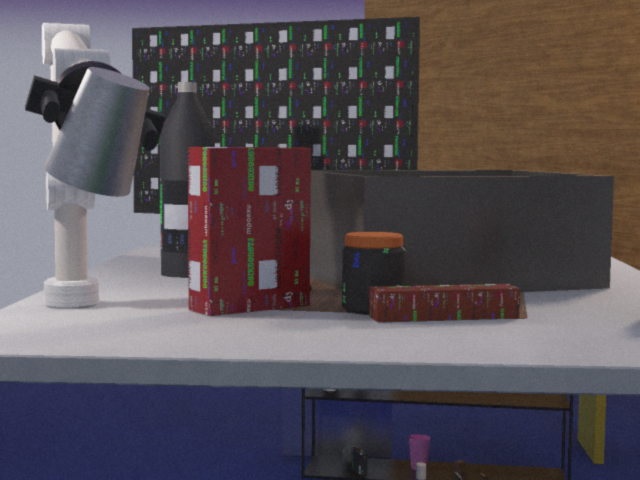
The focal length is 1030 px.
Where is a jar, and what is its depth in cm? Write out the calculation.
Location: (370, 267)
Endpoints: (342, 273), (404, 273)
Span in pixels = 404 - 342 = 62 px
Actual span ≈ 7.9 cm
Distance from the camera = focal length × actual span / span in pixels = 1030 × 7.9 / 62 = 131.2 cm
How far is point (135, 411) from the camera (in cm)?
437.1
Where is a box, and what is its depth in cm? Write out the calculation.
Location: (248, 229)
Endpoints: (249, 147), (249, 311)
Span in pixels = 311 - 147 = 164 px
Actual span ≈ 20.8 cm
Distance from the camera = focal length × actual span / span in pixels = 1030 × 20.8 / 164 = 130.6 cm
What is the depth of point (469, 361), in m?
1.036
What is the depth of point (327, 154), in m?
1.840
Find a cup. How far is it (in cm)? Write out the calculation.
Location: (101, 134)
Endpoints: (83, 190), (122, 74)
Span in pixels = √((122 - 83)² + (190 - 74)²) = 122 px
Actual span ≈ 11.0 cm
Distance from the camera = focal length × actual span / span in pixels = 1030 × 11.0 / 122 = 92.9 cm
